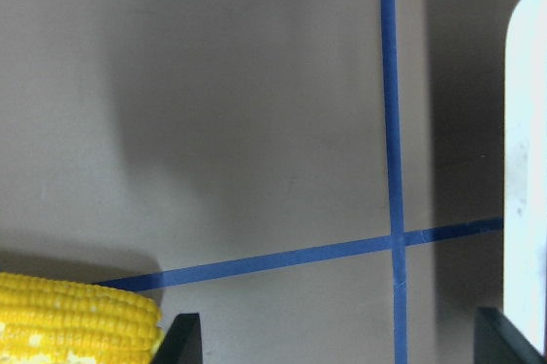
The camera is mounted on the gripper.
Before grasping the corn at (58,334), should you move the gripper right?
no

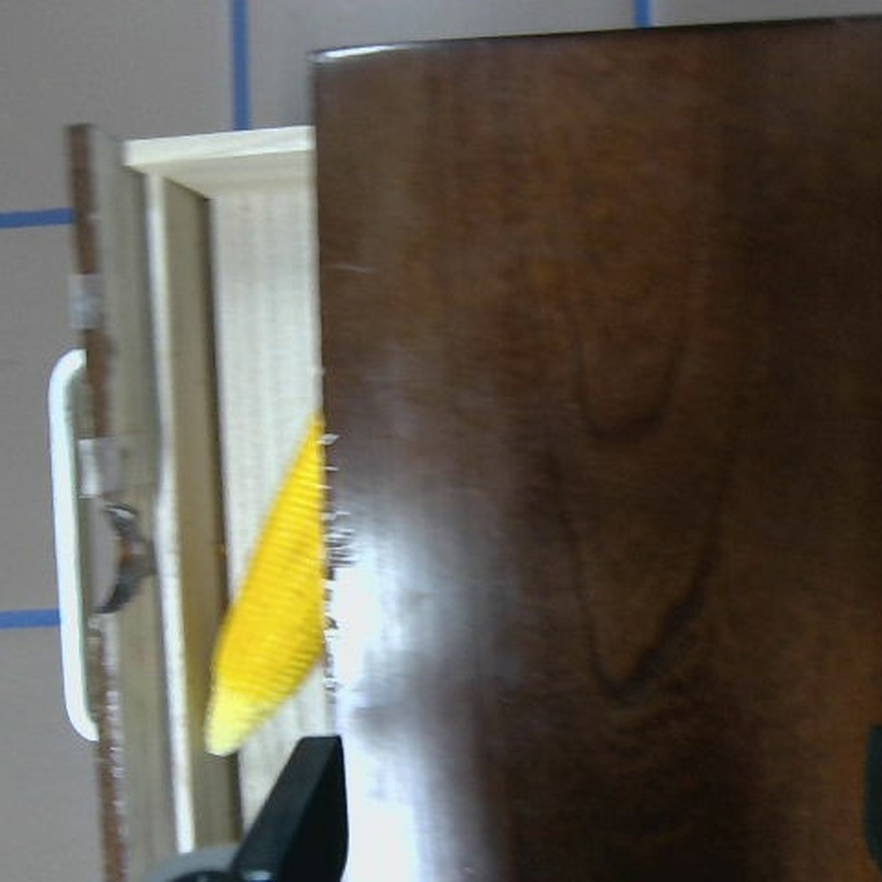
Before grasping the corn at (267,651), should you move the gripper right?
no

